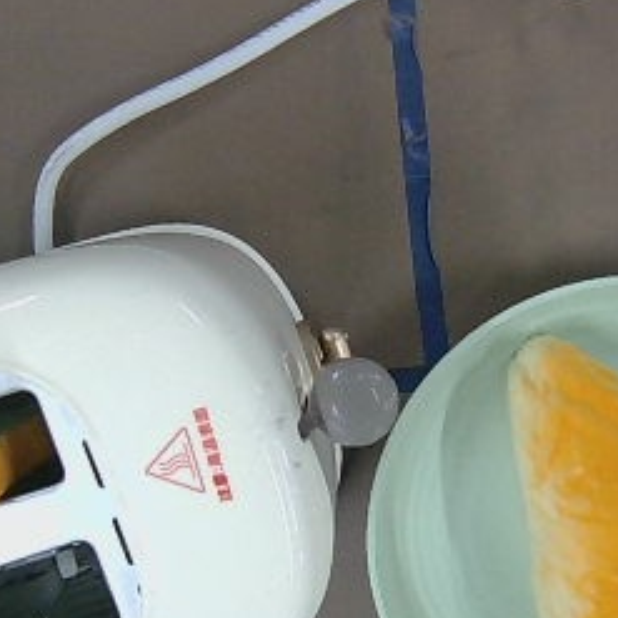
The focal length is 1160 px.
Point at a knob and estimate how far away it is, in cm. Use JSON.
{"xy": [356, 396], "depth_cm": 31.0}
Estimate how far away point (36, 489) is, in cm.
31.2
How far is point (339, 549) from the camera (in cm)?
46.0
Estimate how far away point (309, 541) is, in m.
0.30
